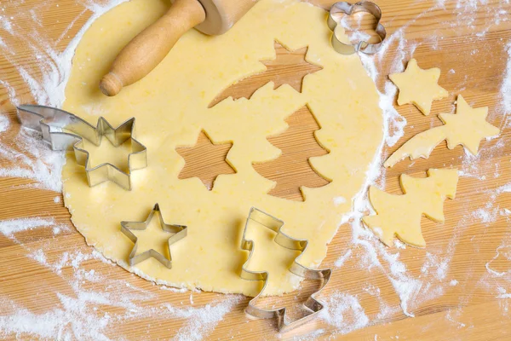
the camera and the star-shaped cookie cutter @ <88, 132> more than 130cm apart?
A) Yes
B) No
B
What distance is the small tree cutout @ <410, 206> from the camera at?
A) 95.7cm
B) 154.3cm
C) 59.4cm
C
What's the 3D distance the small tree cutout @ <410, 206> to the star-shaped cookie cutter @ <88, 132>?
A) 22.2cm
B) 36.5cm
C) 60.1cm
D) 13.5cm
A
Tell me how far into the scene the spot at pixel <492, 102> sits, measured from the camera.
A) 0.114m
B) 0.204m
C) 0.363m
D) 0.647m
D
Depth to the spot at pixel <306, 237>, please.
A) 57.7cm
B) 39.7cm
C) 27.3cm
A
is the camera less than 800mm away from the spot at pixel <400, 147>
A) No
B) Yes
B
